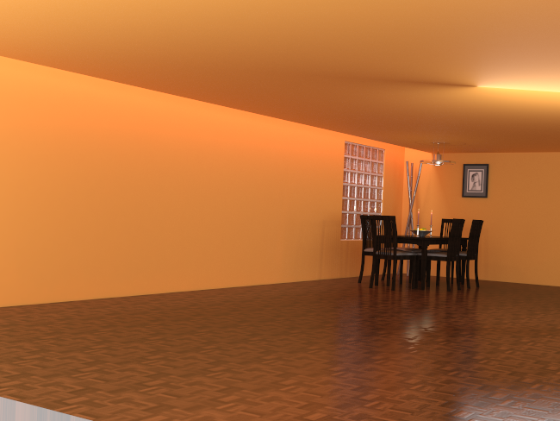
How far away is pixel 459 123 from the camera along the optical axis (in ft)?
24.1

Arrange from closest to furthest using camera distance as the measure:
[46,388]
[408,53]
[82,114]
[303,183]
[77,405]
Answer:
[77,405], [46,388], [408,53], [82,114], [303,183]

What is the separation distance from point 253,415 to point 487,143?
22.4 ft

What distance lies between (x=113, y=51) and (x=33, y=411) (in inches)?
100

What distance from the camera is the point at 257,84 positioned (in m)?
5.69

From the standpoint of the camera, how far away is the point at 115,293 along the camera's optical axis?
6551 mm

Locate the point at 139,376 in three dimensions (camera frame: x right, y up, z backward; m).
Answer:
(-0.63, -0.75, -3.48)

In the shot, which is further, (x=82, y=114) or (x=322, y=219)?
(x=322, y=219)

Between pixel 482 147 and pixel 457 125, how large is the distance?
2.12 meters

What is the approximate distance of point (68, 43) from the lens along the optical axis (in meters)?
4.63

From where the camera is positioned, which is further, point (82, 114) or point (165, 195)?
point (165, 195)

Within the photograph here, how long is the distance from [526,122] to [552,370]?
143 inches

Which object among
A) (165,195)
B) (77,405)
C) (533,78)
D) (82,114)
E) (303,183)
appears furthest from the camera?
(303,183)

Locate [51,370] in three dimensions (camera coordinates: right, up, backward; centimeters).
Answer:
(-104, -73, -355)

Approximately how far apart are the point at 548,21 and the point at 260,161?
15.9ft

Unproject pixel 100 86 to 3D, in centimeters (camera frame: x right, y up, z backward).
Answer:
(-146, 101, -636)

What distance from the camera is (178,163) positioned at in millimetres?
7130

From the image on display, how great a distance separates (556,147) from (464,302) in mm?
2907

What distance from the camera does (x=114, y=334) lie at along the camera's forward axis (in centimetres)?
463

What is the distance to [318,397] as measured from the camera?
318 centimetres

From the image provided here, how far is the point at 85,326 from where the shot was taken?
489 centimetres

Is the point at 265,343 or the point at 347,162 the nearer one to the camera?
the point at 265,343

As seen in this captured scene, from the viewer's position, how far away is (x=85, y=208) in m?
6.28
